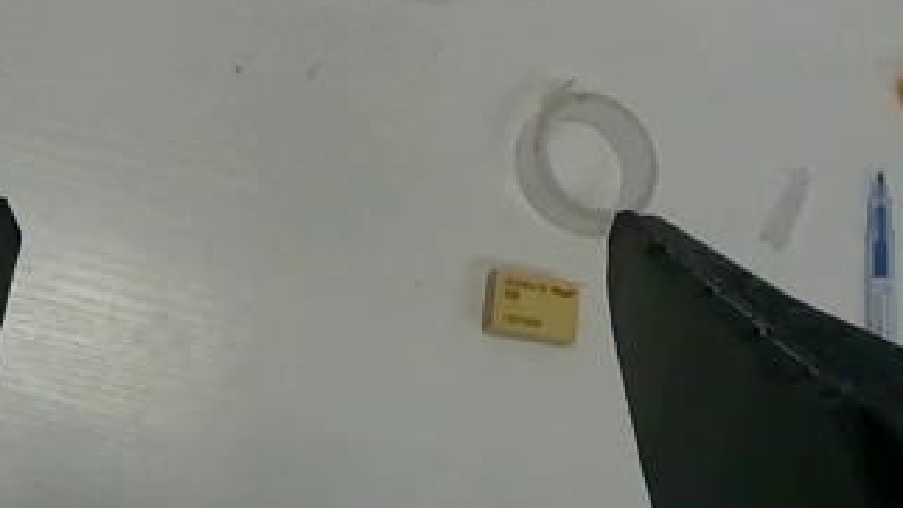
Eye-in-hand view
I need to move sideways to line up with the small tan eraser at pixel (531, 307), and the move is 2.8 inches right.
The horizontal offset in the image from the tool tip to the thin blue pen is 8.8 inches right.
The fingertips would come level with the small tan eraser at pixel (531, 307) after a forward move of 4.5 inches.
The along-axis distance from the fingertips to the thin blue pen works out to 6.6 inches.
